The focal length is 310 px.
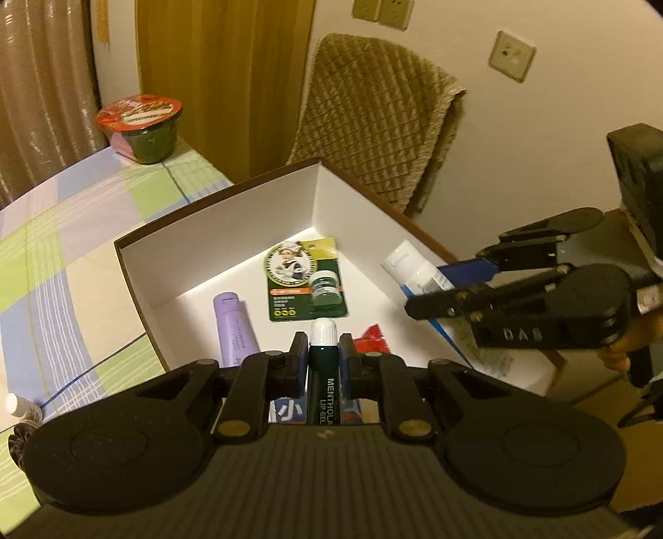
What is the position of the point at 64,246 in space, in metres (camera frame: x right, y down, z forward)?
(-0.399, -0.028, 0.345)

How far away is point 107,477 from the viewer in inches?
1.34

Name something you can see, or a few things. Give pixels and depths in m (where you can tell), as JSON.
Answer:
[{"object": "purple tube", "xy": [234, 328], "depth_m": 0.294}, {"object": "red-lidded cup", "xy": [143, 125], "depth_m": 0.407}, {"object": "dark green lip gel stick", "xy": [325, 373], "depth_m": 0.145}, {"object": "small white-capped bottle", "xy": [17, 409]}, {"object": "green blister card", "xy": [305, 282], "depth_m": 0.368}, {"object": "checked tablecloth", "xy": [62, 257], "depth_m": 0.334}]

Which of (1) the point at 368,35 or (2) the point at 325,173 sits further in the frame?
(1) the point at 368,35

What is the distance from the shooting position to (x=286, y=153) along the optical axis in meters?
1.04

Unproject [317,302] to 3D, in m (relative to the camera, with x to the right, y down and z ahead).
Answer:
(-0.009, 0.040, 0.334)

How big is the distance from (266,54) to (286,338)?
75.6cm

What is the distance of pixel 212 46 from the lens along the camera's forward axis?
0.56 metres

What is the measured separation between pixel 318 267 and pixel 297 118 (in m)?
0.76

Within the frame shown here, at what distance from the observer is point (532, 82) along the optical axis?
434mm

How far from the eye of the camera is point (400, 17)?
21.24 inches

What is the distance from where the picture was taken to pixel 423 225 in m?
0.84

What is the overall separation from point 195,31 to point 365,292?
0.67 m

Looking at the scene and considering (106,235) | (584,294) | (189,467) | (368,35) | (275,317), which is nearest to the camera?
(189,467)

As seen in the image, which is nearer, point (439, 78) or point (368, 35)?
point (439, 78)

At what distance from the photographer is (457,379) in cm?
9.1

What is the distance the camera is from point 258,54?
671 millimetres
